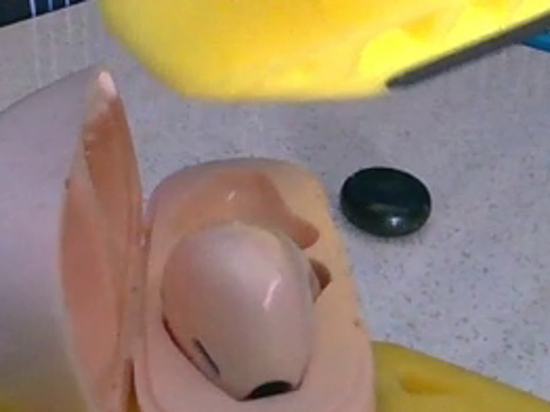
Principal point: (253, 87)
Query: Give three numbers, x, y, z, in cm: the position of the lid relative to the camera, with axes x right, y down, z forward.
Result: (-1.7, 1.0, 6.2)
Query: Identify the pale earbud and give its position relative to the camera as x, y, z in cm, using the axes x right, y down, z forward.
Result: (-0.1, 1.6, 6.6)
